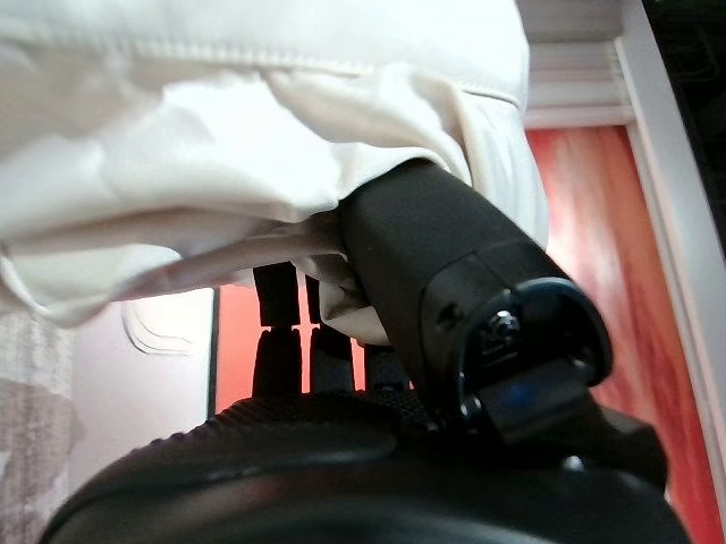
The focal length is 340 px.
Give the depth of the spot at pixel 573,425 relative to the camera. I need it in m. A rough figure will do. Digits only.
0.05
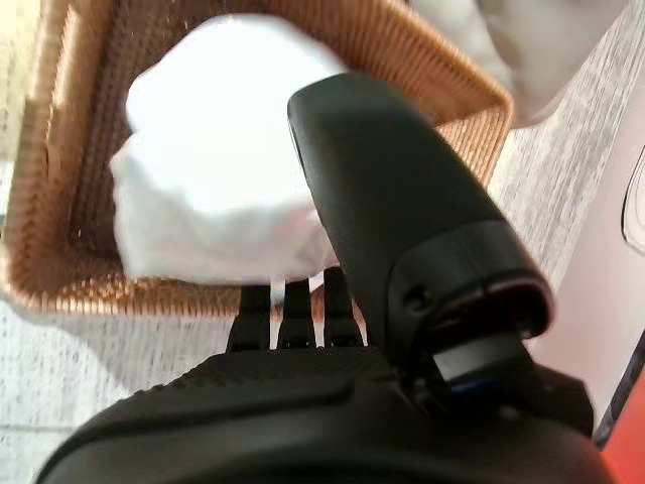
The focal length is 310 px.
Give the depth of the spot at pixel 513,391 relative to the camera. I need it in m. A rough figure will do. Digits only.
0.05
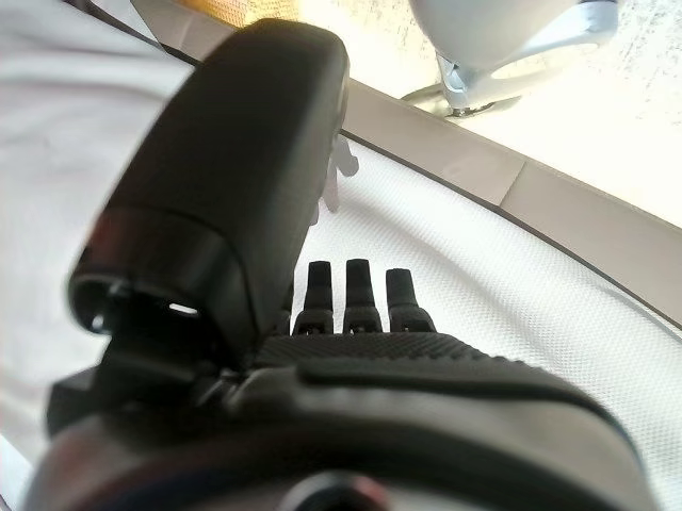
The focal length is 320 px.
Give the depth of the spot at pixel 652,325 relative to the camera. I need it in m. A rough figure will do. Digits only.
0.31
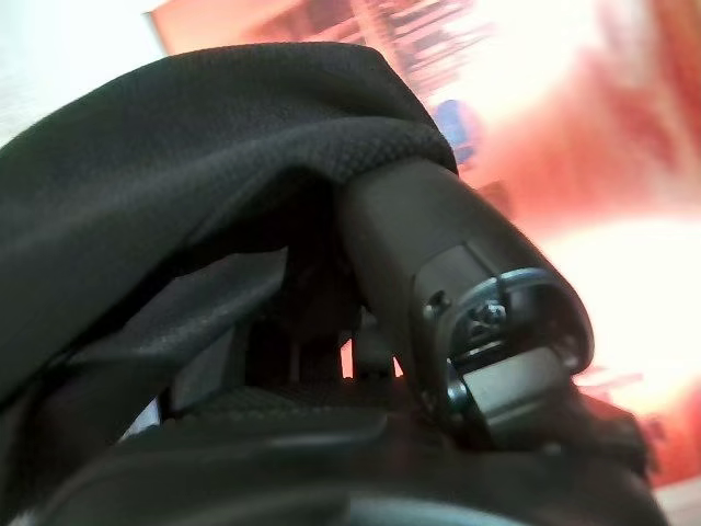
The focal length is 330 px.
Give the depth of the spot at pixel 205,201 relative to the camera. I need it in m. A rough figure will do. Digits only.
0.07
